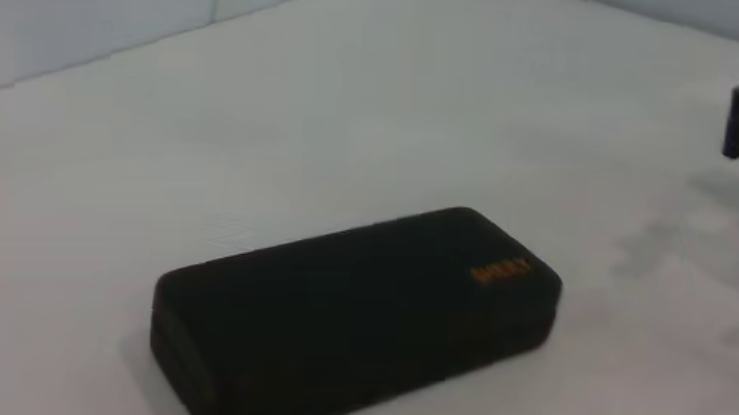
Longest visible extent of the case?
~16.7cm
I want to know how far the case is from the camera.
~33.9cm
